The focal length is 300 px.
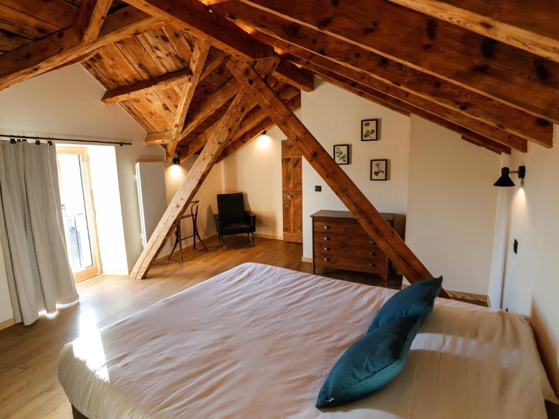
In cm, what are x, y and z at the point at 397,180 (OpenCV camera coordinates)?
(163, -41, 416)

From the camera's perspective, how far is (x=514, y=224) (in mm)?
2366

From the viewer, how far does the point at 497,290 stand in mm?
2900

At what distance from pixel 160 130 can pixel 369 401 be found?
4.60 meters

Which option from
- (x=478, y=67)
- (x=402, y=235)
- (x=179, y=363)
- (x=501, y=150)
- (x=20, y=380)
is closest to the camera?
(x=478, y=67)

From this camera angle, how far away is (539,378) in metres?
1.30

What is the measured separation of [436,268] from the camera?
143 inches

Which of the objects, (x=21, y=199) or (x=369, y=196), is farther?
(x=369, y=196)

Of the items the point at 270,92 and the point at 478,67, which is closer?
the point at 478,67

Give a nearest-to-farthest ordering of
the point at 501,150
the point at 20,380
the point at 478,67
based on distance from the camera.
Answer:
the point at 478,67 < the point at 20,380 < the point at 501,150

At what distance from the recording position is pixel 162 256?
5.22 metres

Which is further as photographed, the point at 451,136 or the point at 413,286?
the point at 451,136

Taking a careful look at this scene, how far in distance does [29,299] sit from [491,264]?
5035 millimetres

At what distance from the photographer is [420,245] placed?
3.67 m

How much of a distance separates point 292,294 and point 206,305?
65cm

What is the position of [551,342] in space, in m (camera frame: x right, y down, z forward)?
(1.31, 0.64, 1.43)

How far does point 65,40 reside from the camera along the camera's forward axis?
242 cm

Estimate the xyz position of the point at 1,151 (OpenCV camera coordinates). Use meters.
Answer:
(-2.75, -0.58, 3.02)

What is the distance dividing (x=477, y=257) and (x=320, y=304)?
7.59ft

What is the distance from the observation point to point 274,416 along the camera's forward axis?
1.25 meters

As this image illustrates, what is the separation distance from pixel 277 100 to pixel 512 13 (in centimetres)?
268

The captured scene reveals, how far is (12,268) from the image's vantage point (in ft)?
10.5

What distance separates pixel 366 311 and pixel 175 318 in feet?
4.23
